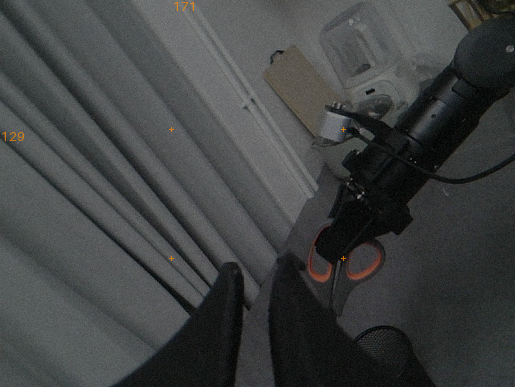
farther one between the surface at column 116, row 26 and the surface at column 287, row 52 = surface at column 287, row 52
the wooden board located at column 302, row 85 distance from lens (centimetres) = 131.6
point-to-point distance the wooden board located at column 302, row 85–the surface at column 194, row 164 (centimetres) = 56.6
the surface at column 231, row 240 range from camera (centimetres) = 97.0
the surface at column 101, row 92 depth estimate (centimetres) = 77.3
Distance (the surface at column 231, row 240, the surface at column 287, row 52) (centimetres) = 68.7
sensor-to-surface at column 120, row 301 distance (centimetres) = 71.4
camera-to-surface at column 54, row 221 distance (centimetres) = 65.9
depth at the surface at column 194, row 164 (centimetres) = 92.1
